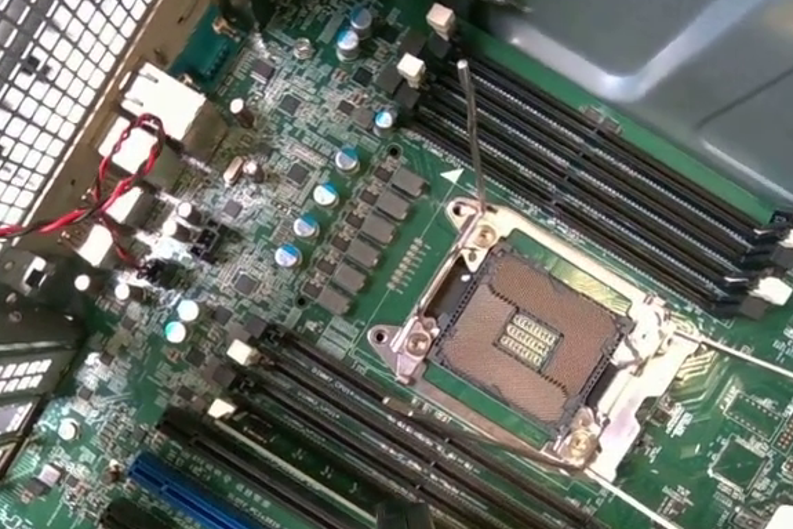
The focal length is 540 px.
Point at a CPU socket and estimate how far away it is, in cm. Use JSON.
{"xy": [527, 341], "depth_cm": 20.2}
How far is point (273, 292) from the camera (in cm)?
20.6
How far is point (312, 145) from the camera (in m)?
0.206
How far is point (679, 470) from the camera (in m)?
0.202
